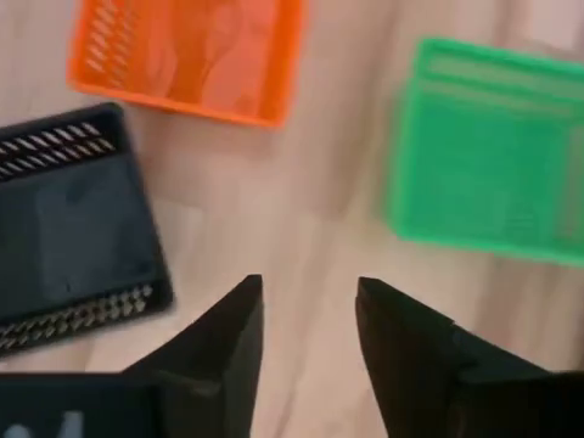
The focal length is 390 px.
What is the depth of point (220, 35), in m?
0.255
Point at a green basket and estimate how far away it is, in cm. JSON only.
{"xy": [523, 152], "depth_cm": 28.1}
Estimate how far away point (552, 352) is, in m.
0.284
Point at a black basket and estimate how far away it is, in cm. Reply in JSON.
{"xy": [12, 231], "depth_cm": 24.1}
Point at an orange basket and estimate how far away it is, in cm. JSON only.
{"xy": [189, 55], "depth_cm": 25.3}
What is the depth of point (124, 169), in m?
0.247
